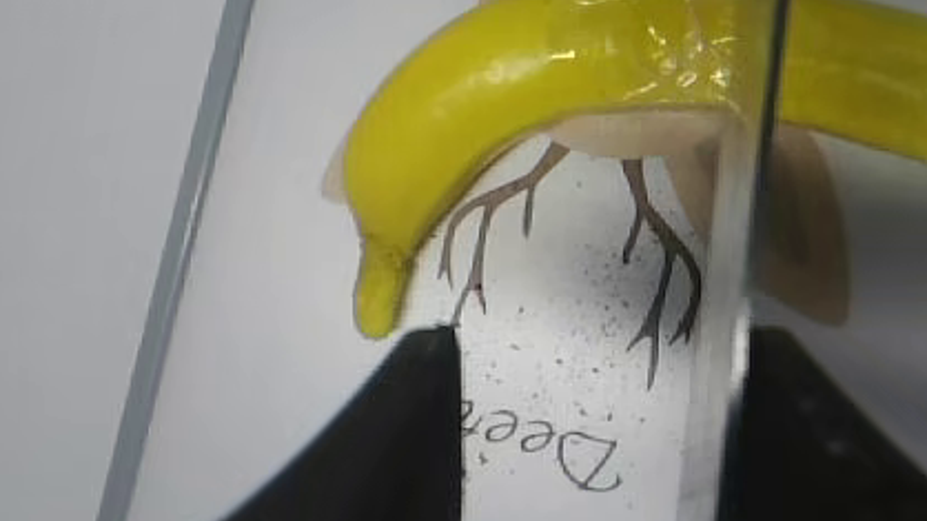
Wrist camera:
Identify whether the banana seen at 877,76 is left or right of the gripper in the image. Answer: Right, I think.
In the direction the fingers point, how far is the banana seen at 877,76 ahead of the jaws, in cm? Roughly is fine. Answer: Still 13 cm.
